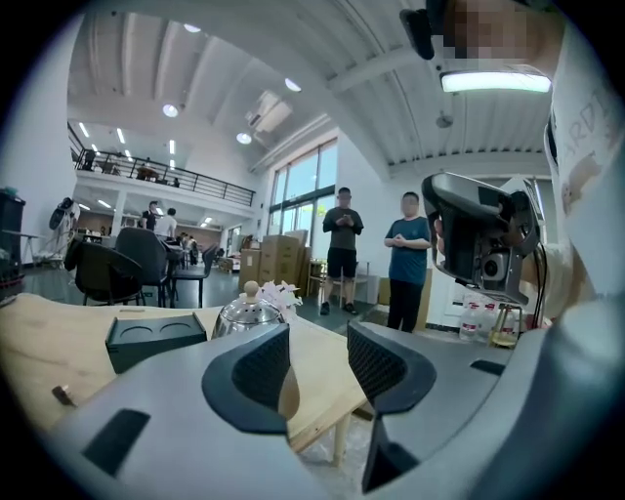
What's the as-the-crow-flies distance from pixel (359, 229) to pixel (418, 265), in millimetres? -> Around 916 mm.
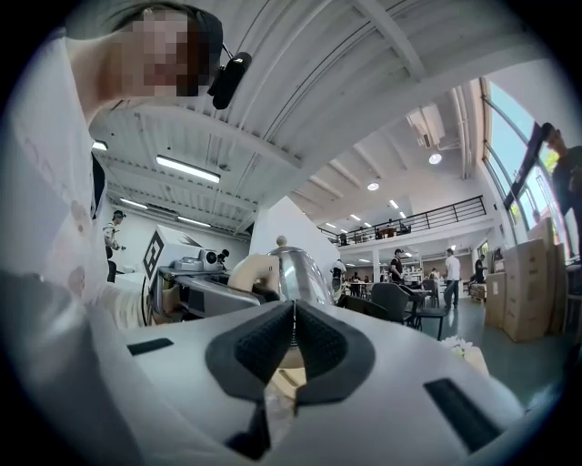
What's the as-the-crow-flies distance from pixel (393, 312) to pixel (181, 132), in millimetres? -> Around 3675 mm.
